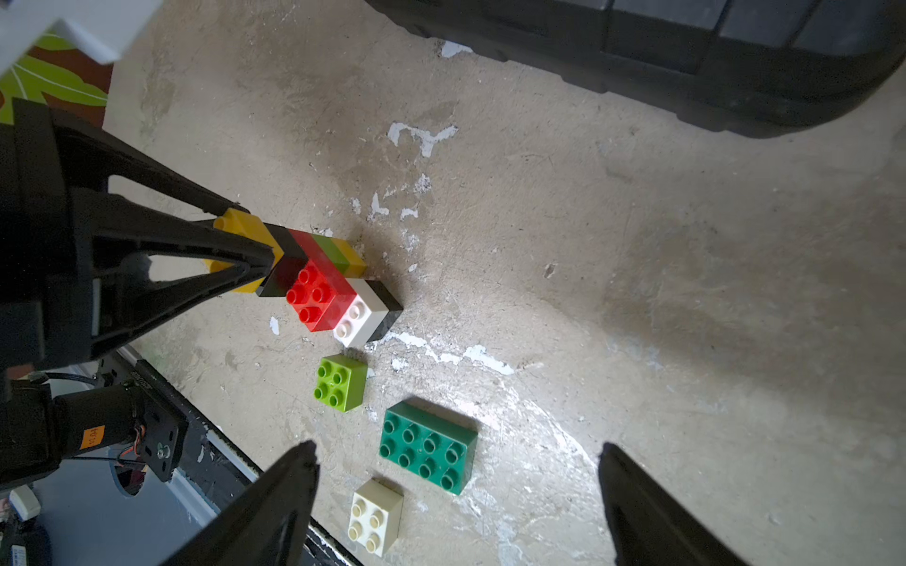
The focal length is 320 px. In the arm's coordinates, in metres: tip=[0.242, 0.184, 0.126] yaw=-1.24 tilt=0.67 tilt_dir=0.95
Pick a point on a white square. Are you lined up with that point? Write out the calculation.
White square: pixel (375, 511)
Where the gripper would land if it went straight down: (530, 380)
Offset right in the picture ≈ -0.106 m
Offset up in the picture ≈ -0.093 m
Picture right, in the arm's axes = (cos(yaw), sin(yaw)) = (cos(-1.24), sin(-1.24)) = (0.325, -0.946)
Picture up, in the arm's axes = (-sin(yaw), cos(yaw)) = (0.946, 0.325)
Move = offset right × picture right + offset up × picture up = -0.106 × (0.325, -0.946) + (-0.093) × (0.946, 0.325) = (-0.122, 0.070) m
Goal = tip + move = (0.242, 0.184) + (-0.122, 0.070) = (0.120, 0.254) m
Length of the move = √((-0.122)² + 0.070²) = 0.141 m
Lined up (within 0.02 m)? 0.141 ≥ 0.02, so no
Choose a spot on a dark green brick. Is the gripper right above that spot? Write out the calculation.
Dark green brick: pixel (426, 445)
Where the gripper would land if it went straight down: (530, 380)
Offset right in the picture ≈ -0.063 m
Offset up in the picture ≈ -0.041 m
Picture right, in the arm's axes = (cos(yaw), sin(yaw)) = (cos(-1.24), sin(-1.24)) = (0.325, -0.946)
Picture up, in the arm's axes = (-sin(yaw), cos(yaw)) = (0.946, 0.325)
Move = offset right × picture right + offset up × picture up = -0.063 × (0.325, -0.946) + (-0.041) × (0.946, 0.325) = (-0.059, 0.046) m
Goal = tip + move = (0.242, 0.184) + (-0.059, 0.046) = (0.183, 0.230) m
Length of the move = √((-0.059)² + 0.046²) = 0.075 m
Lined up (within 0.02 m)? 0.075 ≥ 0.02, so no
